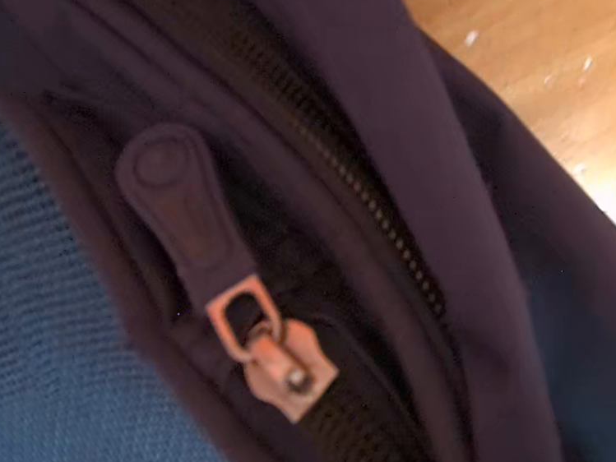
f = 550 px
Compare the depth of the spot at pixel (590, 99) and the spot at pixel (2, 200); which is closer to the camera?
the spot at pixel (2, 200)
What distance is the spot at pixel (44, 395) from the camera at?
around 14.3 centimetres
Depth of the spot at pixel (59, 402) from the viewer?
around 14.2 centimetres
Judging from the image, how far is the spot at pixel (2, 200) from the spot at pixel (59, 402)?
around 4.4 centimetres
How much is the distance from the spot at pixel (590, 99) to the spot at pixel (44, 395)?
around 19.5 centimetres
